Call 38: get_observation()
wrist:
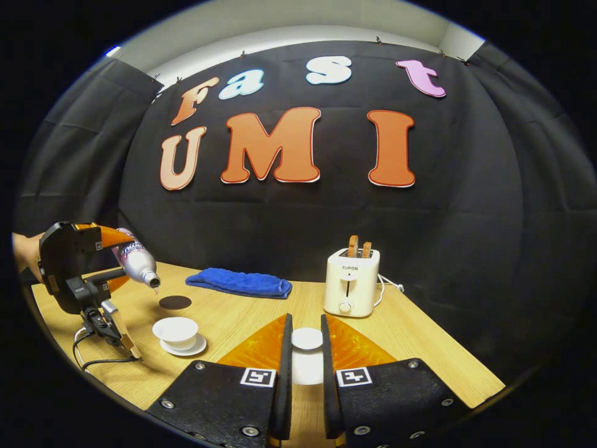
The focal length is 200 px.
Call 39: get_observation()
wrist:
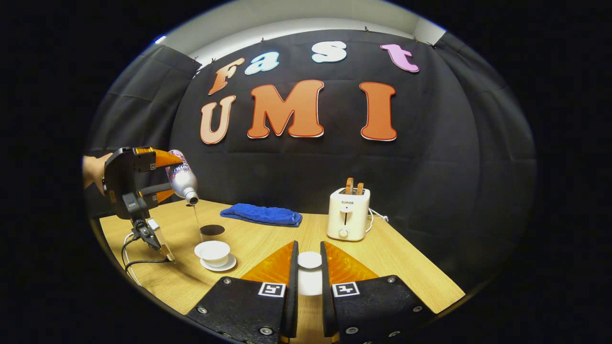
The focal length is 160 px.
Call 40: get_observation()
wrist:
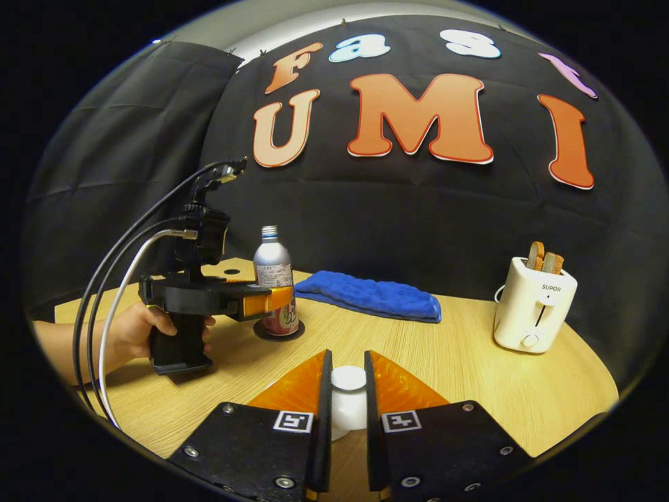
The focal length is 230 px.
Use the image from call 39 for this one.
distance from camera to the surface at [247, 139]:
27.5 inches
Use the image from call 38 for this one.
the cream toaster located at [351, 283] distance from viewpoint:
16.0 inches
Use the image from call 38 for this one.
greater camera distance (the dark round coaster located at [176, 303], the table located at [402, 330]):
The dark round coaster
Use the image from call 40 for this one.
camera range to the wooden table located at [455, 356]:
11.5 inches
